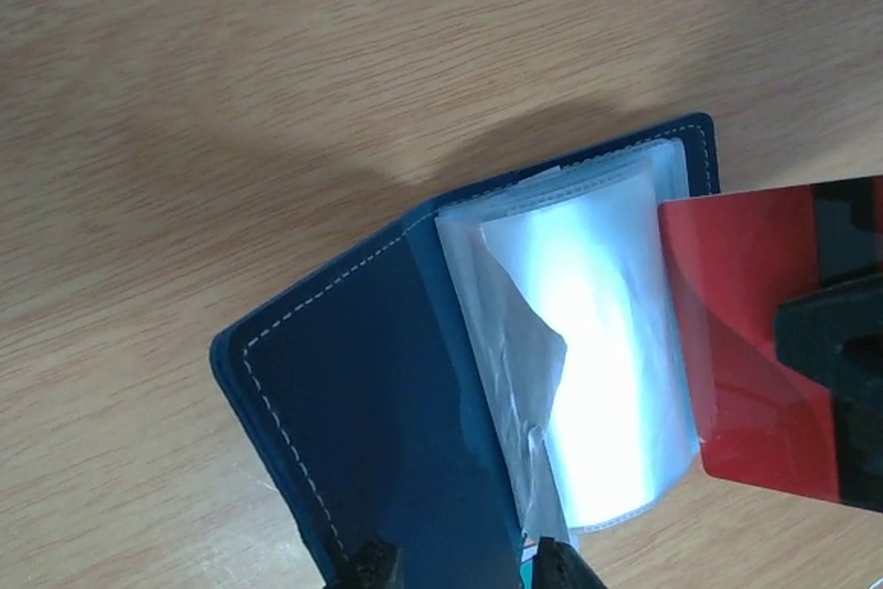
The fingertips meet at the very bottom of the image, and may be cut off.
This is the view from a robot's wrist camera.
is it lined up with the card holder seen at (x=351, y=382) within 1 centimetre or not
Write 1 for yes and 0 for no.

0

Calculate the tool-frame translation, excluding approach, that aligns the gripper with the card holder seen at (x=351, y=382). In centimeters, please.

It's 2.0 centimetres to the left and 2.5 centimetres up.

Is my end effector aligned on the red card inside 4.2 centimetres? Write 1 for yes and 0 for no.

0

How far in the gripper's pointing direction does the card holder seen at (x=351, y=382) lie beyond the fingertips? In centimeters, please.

1.8 centimetres from the fingertips.

